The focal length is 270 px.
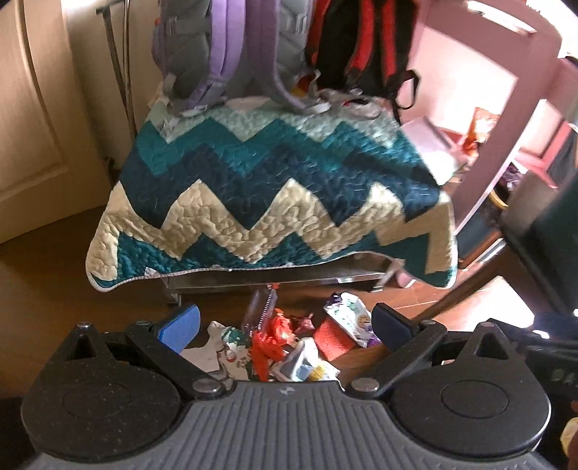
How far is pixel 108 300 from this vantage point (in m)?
0.663

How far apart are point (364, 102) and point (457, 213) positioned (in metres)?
0.362

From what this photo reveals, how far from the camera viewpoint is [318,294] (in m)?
0.737

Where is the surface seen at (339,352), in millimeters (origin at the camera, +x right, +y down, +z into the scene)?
(131, 281, 633)

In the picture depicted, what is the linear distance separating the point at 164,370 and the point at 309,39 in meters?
0.727

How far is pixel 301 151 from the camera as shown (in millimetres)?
477

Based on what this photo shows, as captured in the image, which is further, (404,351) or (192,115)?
(192,115)

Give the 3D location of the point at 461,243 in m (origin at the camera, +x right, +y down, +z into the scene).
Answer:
(0.610, 0.006, 0.804)

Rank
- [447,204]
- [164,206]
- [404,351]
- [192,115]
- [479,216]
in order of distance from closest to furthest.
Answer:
[404,351] < [164,206] < [447,204] < [192,115] < [479,216]

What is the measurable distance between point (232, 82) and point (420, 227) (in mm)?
510

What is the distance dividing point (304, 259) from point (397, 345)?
424mm

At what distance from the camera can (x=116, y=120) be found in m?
0.656

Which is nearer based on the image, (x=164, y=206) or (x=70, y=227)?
(x=164, y=206)

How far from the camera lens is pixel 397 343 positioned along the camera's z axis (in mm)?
107

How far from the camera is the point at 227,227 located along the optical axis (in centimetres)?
41.2

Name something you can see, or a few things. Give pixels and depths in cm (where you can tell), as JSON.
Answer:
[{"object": "crumpled red wrapper", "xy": [269, 343], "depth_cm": 58.8}, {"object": "white printed snack pouch", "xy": [348, 318], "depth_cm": 68.7}, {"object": "brown wooden floor", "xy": [54, 289]}]

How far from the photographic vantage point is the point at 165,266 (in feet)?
1.591

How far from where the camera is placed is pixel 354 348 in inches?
25.48
